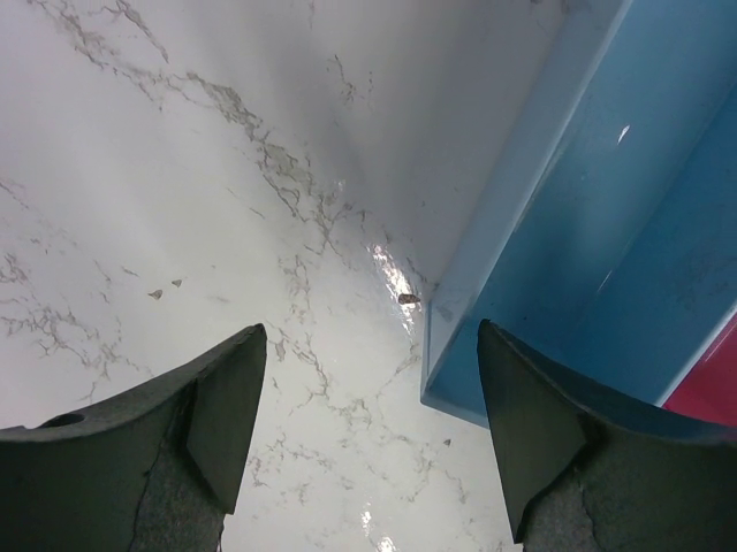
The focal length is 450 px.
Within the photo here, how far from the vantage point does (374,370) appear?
0.781ft

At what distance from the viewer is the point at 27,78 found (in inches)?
7.35

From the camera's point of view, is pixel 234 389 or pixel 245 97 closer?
pixel 234 389

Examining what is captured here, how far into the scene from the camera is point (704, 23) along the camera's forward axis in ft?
0.55

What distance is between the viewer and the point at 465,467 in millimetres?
263

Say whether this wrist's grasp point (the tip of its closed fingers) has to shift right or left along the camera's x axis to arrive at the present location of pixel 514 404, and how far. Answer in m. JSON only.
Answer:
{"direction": "right", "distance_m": 0.036}

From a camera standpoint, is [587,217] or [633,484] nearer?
[633,484]

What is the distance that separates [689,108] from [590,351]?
4.28 inches

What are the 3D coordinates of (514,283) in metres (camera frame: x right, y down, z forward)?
(0.066, 0.003, 0.215)

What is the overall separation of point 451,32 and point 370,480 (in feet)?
0.79

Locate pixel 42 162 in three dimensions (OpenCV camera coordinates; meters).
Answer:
(-0.150, -0.052, 0.200)

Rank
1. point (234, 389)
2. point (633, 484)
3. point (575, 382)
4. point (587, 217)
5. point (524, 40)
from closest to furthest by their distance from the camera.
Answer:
point (633, 484) < point (575, 382) < point (234, 389) < point (524, 40) < point (587, 217)

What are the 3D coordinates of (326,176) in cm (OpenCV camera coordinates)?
(-2.1, -4.4, 19.8)

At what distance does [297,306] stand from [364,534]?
0.550 ft

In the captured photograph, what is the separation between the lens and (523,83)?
7.09 inches

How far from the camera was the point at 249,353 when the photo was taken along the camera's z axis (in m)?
0.13

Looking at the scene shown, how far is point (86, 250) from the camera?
0.711ft

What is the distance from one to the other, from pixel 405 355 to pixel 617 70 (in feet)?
0.51

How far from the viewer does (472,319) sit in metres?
0.22

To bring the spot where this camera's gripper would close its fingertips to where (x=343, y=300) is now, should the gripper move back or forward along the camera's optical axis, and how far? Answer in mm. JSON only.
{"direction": "forward", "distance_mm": 73}

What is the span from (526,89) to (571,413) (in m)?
0.14

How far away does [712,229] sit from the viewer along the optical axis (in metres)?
0.16

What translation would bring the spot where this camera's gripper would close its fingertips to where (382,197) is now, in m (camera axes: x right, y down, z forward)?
(0.005, -0.054, 0.052)

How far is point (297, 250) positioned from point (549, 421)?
149mm

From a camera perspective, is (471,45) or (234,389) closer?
(234,389)

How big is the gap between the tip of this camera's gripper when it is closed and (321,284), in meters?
0.08

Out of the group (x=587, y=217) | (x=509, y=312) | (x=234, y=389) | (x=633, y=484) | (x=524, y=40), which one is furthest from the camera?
(x=509, y=312)
